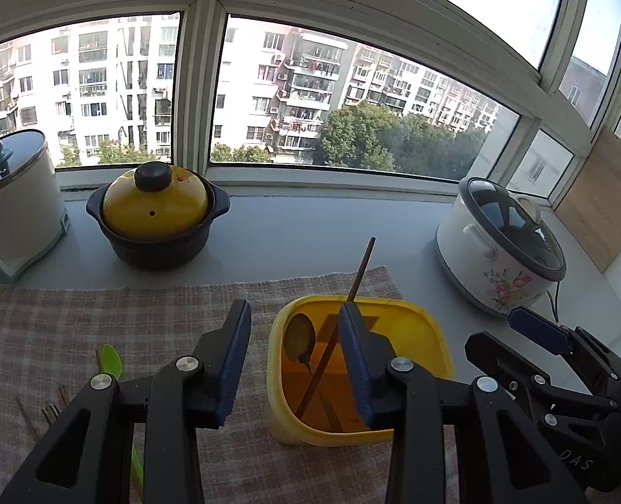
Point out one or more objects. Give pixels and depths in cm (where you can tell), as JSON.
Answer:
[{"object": "dull bronze spoon", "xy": [299, 339], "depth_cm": 24.0}, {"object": "bright green utensil", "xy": [111, 360], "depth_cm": 24.1}, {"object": "yellow-lidded black pot", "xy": [156, 215], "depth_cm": 30.4}, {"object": "pink-and-white checked cloth", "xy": [30, 329]}]

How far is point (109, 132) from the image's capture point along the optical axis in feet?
1.297

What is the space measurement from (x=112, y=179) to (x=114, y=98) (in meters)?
0.149

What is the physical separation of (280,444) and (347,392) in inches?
3.93

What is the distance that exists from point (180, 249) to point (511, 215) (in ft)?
1.726

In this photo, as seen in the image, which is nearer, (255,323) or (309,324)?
(309,324)

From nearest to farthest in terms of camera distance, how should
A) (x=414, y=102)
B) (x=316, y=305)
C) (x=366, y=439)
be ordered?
(x=366, y=439) < (x=316, y=305) < (x=414, y=102)

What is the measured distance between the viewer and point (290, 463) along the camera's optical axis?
242 mm

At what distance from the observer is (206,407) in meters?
0.066

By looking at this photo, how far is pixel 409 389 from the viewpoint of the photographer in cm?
6.8

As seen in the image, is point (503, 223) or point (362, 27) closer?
point (362, 27)

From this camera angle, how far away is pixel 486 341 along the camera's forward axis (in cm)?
13.2

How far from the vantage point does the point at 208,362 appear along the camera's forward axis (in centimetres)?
7.9

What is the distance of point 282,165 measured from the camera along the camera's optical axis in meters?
0.574

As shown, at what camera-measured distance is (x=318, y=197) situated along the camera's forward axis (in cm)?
57.9

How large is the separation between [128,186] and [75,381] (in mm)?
250

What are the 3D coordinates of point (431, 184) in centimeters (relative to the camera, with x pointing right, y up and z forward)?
(33.0, 17.9, 72.9)

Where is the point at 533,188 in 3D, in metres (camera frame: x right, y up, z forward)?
(1.013, 0.265, 1.014)
